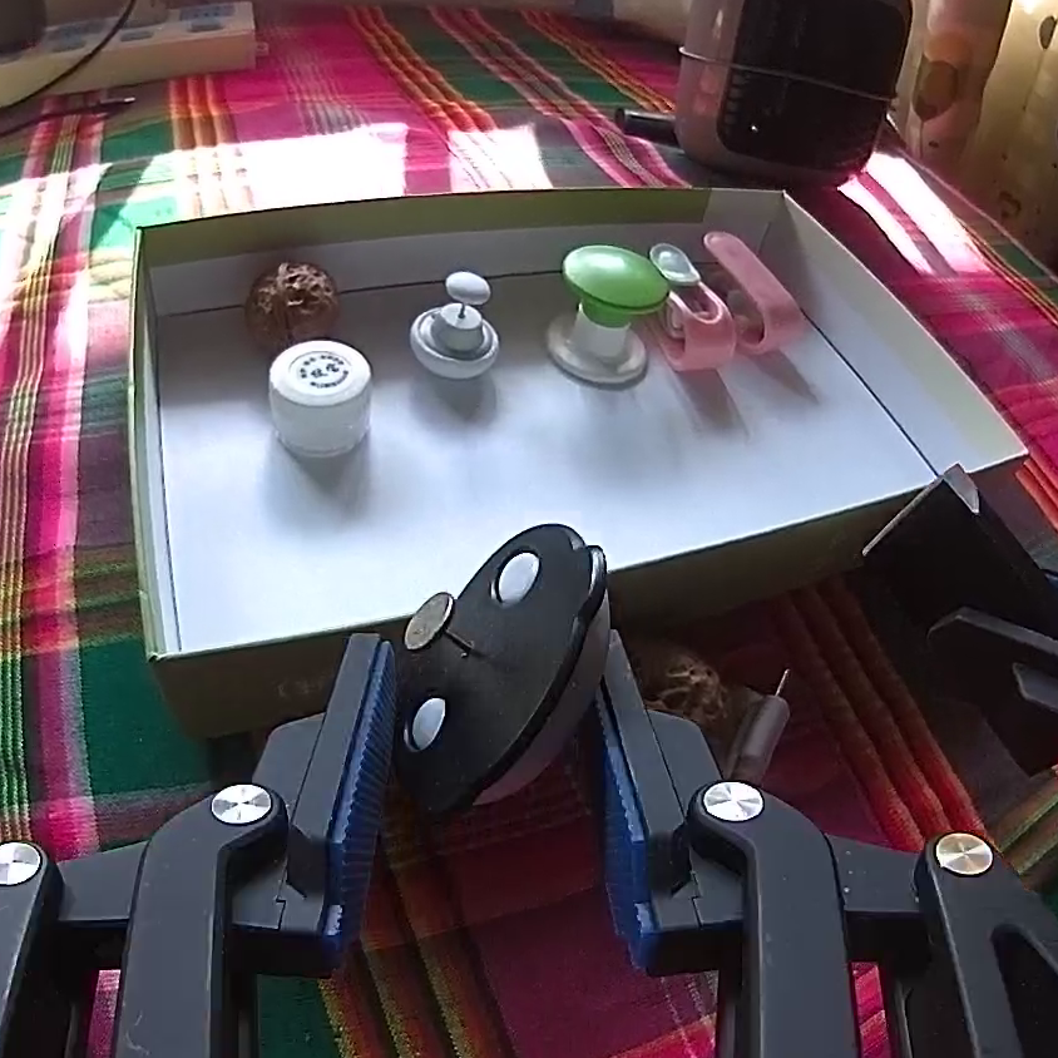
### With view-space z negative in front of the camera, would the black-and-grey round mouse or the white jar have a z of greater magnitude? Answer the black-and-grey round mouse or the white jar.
the white jar

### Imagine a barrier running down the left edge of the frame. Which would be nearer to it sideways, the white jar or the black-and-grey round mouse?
the white jar

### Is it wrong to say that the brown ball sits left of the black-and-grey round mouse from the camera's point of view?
no

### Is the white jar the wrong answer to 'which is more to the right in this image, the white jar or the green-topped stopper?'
yes

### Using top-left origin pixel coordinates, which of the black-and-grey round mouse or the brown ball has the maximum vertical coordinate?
the black-and-grey round mouse

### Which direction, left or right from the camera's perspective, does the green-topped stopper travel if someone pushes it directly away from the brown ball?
right

